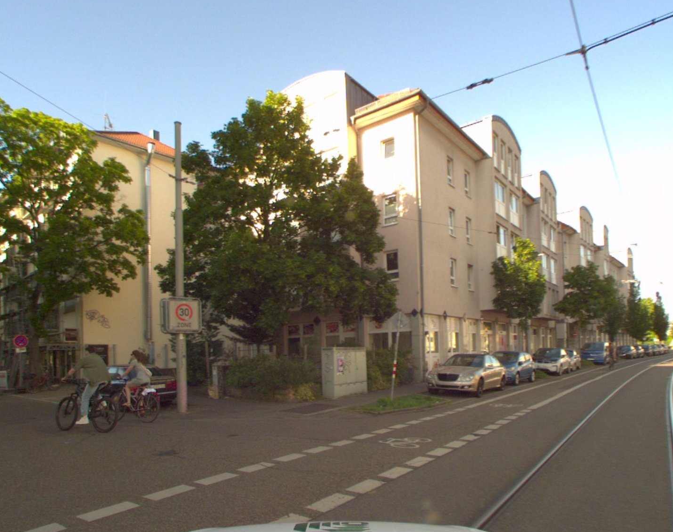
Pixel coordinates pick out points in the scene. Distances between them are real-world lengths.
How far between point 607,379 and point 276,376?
1483cm

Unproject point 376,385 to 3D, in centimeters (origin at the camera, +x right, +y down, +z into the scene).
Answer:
(153, 456, 1727)

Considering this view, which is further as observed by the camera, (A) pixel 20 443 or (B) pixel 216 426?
(B) pixel 216 426

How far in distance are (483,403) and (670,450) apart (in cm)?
645

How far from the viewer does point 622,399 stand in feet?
40.4

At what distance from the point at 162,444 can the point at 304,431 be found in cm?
268

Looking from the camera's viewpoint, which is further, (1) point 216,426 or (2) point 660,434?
(1) point 216,426

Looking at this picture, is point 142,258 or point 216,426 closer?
point 216,426

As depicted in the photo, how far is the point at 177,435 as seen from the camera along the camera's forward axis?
8.47m

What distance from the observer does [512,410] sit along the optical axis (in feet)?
35.5

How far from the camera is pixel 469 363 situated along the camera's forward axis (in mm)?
18185

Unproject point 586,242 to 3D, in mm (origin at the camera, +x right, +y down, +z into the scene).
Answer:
(25458, -2102, 48487)

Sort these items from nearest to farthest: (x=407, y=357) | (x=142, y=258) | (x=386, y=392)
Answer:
1. (x=386, y=392)
2. (x=407, y=357)
3. (x=142, y=258)

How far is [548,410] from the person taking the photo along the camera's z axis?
10661mm

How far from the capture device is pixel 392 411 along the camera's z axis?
1141cm

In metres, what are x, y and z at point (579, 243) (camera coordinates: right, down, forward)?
(24.01, -1.98, 47.03)

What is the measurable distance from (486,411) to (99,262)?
24075 millimetres

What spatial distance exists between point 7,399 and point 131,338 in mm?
8591

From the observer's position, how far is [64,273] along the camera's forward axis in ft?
78.4

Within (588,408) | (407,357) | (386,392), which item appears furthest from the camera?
(407,357)

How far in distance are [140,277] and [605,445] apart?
89.9 feet

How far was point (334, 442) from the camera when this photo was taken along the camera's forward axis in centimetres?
740

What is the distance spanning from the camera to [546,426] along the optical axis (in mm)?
8447
